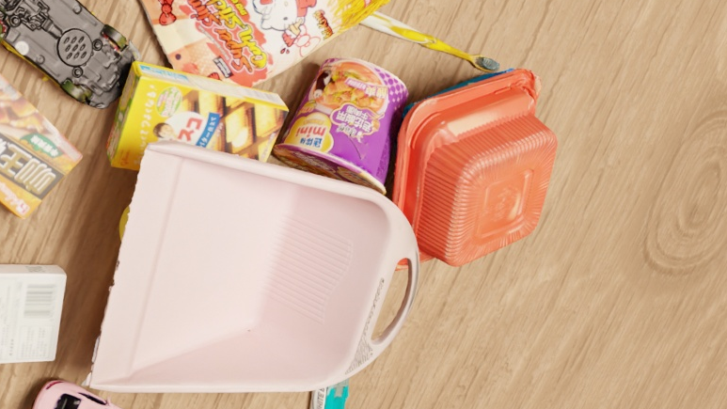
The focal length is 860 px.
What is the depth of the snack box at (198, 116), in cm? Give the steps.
Edge pixels: (115, 111), (271, 149)
True span ≈ 13.9 cm
Span in pixels = √((271 - 115)² + (149 - 111)²) = 161 px
Depth = focal length · true span / span in pixels = 860 · 13.9 / 161 = 74.2 cm
